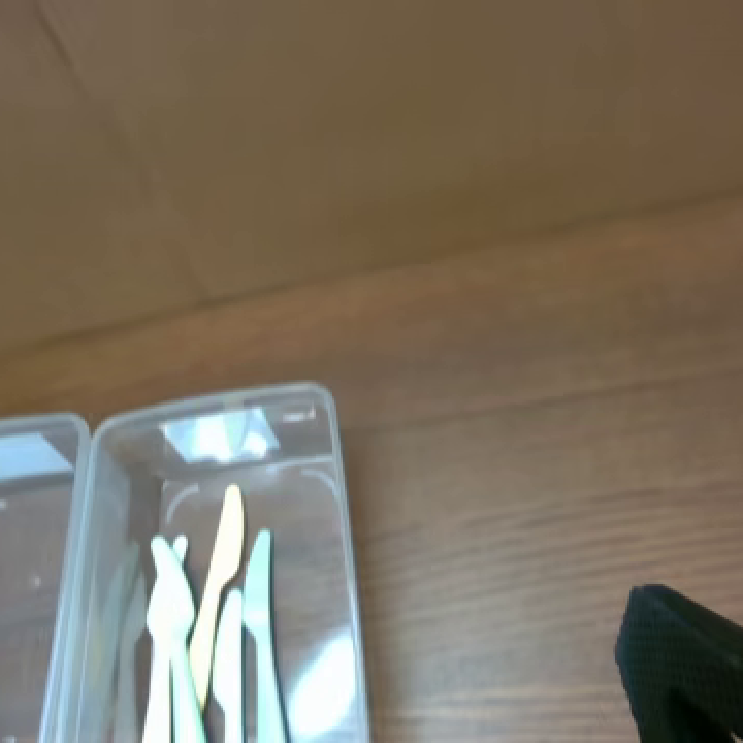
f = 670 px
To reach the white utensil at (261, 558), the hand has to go left.
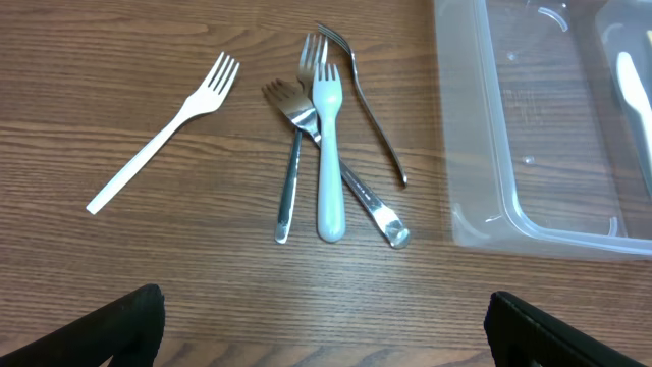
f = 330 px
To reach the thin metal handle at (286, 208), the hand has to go left.
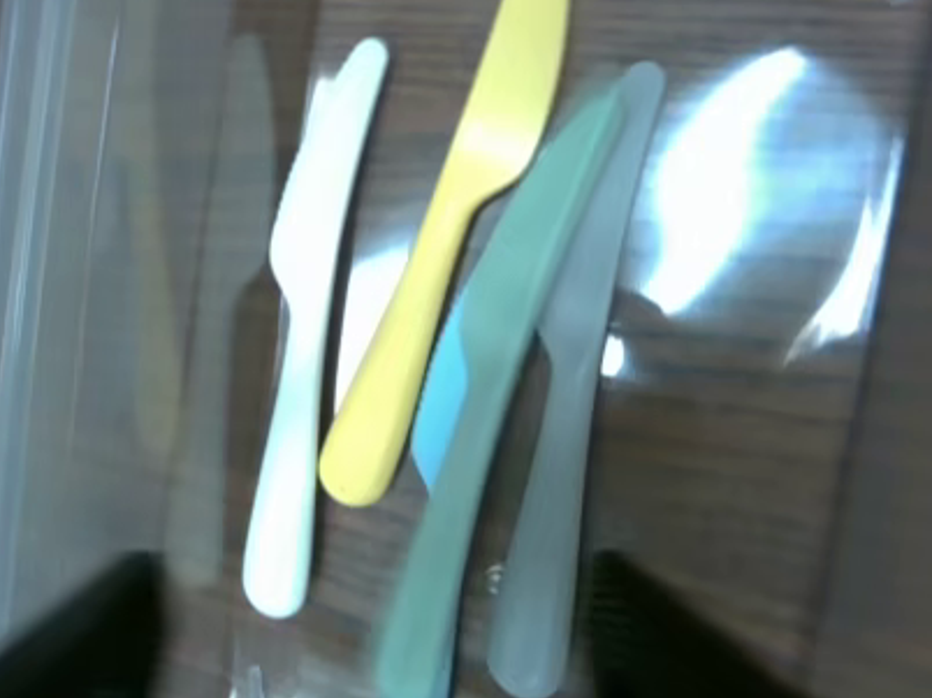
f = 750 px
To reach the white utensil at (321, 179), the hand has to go left.
